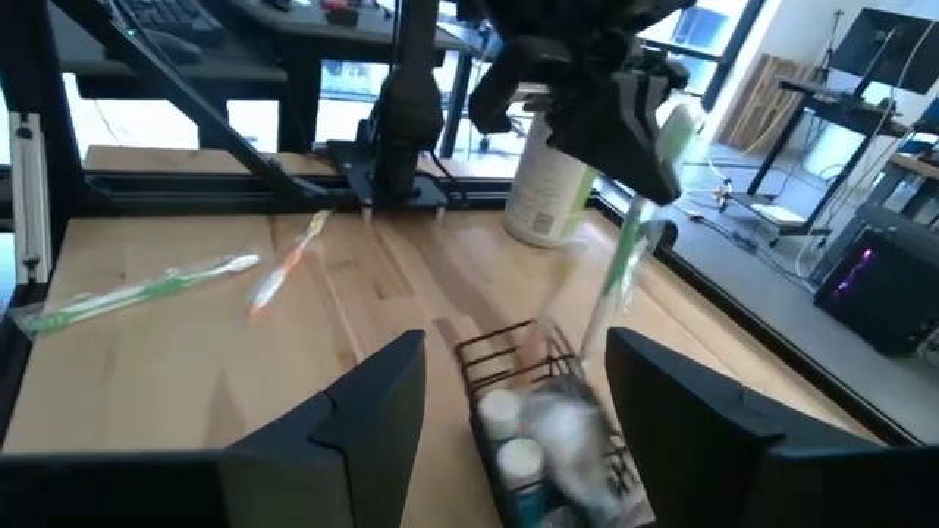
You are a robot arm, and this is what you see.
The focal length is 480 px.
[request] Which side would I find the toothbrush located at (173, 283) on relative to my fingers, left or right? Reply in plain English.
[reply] Relative to the gripper, the toothbrush located at (173, 283) is on the left.
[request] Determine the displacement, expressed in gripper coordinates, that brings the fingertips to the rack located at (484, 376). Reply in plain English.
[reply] The fingertips will meet the rack located at (484, 376) after a gripper-frame move of 5 mm left, 197 mm down and 279 mm forward.
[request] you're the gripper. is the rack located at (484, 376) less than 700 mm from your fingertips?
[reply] yes
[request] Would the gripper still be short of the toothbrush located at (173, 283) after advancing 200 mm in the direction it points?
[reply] yes
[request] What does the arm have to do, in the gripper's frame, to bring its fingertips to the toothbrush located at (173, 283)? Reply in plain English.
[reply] Using the gripper's own axes, the move from the fingertips to the toothbrush located at (173, 283) is 291 mm left, 114 mm down and 301 mm forward.
